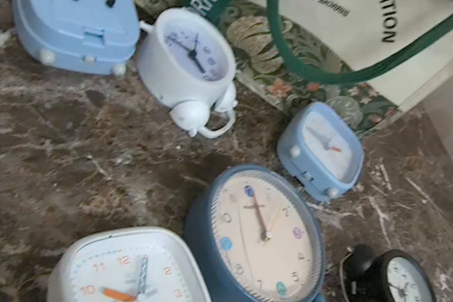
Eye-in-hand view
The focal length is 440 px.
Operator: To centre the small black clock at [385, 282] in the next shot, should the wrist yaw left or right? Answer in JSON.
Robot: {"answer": "right"}
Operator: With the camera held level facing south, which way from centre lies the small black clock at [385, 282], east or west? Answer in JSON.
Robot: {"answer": "west"}
